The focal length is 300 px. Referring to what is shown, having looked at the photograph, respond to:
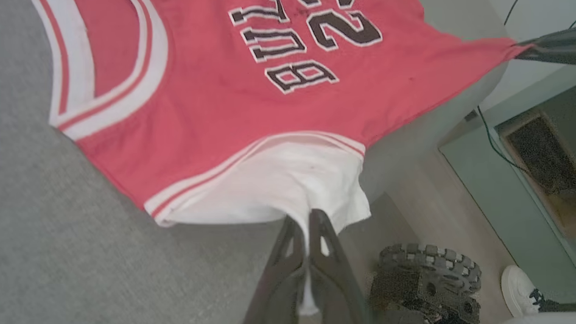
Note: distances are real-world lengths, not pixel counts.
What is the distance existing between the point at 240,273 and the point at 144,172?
0.313 ft

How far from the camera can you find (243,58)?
0.814 ft

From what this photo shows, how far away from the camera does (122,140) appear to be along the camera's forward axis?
0.19 meters

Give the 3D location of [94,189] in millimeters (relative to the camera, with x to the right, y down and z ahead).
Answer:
(-111, 16, 176)

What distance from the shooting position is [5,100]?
0.17m

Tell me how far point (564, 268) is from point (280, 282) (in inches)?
48.20

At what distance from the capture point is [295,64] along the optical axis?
267mm

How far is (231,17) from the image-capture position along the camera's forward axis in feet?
0.84

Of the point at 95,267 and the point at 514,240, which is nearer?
the point at 95,267

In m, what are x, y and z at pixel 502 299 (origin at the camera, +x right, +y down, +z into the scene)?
(0.657, 0.421, 0.826)

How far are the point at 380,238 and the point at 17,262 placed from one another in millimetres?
668

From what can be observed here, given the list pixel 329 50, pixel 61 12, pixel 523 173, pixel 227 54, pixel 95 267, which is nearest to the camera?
pixel 95 267

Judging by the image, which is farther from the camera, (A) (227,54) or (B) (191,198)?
(A) (227,54)

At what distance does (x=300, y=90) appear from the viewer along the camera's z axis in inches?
10.22

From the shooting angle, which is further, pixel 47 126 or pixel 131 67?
pixel 131 67

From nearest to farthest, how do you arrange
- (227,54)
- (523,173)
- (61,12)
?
1. (61,12)
2. (227,54)
3. (523,173)

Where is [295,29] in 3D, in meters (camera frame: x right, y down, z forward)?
(0.007, -0.120, 0.284)

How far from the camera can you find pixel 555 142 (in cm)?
79.7

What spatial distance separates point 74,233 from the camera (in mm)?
165

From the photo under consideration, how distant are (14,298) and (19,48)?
5.50 inches

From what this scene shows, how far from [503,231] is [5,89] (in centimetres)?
118.5

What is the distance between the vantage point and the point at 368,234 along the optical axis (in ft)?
2.23

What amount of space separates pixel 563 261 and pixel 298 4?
1.13m
